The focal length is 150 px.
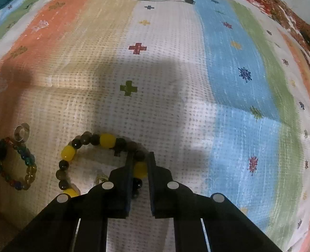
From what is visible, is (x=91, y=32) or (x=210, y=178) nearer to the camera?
(x=210, y=178)

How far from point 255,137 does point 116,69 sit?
0.170m

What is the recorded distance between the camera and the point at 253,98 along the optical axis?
15.4cm

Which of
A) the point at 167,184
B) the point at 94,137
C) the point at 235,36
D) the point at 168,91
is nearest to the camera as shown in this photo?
the point at 167,184

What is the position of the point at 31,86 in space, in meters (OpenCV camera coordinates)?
(-0.143, -0.046, 0.122)

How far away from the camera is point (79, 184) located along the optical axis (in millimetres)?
108

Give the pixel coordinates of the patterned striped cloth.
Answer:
[226, 62]

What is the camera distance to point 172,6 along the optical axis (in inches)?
7.59

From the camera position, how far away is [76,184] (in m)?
0.108

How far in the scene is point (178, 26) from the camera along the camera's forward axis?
0.174 m

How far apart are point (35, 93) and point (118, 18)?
15.3cm

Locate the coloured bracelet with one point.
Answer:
(28, 162)

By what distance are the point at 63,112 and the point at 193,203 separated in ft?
0.437

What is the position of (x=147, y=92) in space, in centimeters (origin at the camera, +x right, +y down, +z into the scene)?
(-0.7, -3.1, 13.5)

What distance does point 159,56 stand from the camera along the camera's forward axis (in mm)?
151

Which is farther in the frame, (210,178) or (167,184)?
(210,178)

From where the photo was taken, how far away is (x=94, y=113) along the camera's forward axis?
0.411ft

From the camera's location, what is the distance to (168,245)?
10.1cm

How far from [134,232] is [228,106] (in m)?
0.150
